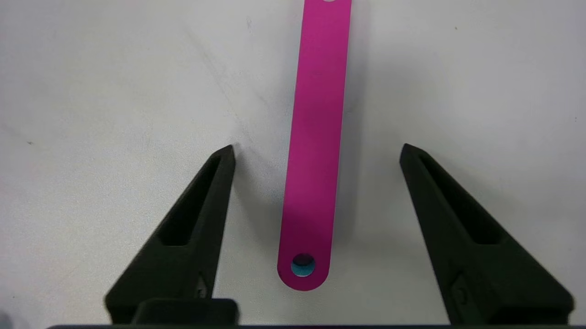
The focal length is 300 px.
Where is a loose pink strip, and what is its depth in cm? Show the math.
Location: (316, 137)
Opposite edges: (289, 142), (340, 146)
Size in pixels = sqrt((340 - 289)^2 + (146 - 142)^2) = 51 px
True size ≈ 1.9 cm
Depth = focal length * true size / size in pixels = 300 * 1.9 / 51 = 11.2 cm
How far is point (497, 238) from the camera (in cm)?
8.2
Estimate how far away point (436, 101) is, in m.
0.134
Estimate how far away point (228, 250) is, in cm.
12.5
